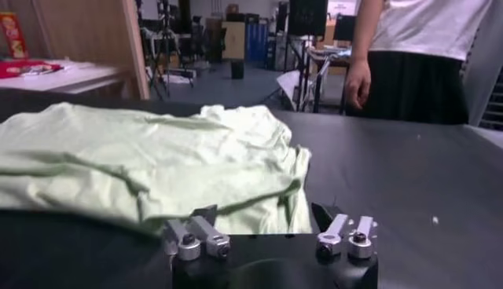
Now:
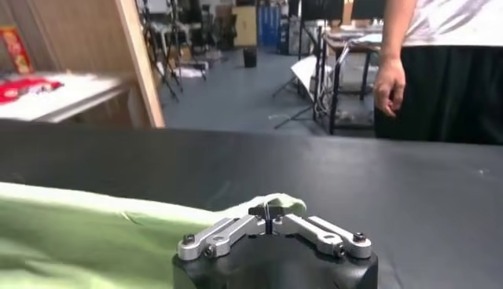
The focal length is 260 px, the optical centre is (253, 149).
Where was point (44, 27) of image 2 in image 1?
[43, 17]
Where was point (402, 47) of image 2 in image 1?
[369, 51]
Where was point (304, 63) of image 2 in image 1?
[289, 75]
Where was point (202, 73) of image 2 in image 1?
[190, 80]
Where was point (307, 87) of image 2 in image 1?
[290, 97]
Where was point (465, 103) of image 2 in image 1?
[417, 99]
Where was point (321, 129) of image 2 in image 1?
hidden
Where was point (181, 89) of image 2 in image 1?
[168, 93]
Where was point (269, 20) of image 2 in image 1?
[257, 36]
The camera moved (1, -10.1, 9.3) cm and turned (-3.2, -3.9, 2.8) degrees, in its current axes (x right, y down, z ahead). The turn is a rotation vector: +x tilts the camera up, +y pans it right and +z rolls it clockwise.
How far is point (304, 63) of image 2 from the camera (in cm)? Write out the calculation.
Match in image 1: (289, 75)
Lens distortion: small
With the camera's turn undone = (289, 75) rotated by (3.2, 3.9, -2.8) degrees = (304, 56)
Parallax in y = 56 - 63 = -7 px, too small to triangulate
Depth by eye: about 313.5 cm
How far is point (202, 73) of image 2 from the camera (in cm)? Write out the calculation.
Match in image 1: (190, 80)
Lens distortion: small
With the camera's turn undone = (190, 80) rotated by (3.2, 3.9, -2.8) degrees = (204, 68)
Parallax in y = 68 - 73 = -5 px, too small to triangulate
Depth by eye: about 451.1 cm
